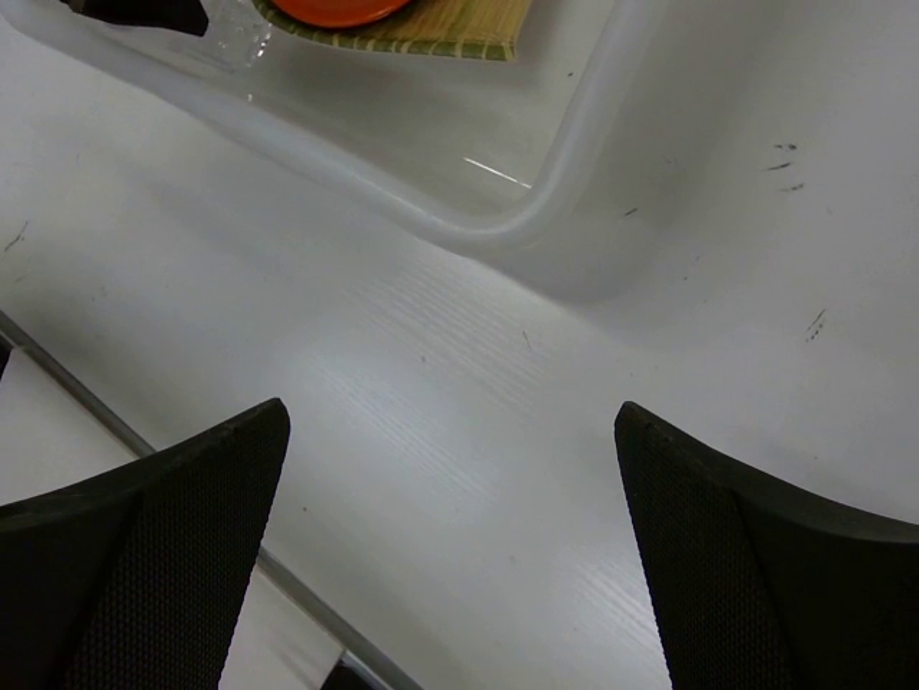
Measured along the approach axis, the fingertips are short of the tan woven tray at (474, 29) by twenty-six centimetres.
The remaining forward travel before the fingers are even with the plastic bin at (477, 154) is twenty-four centimetres.
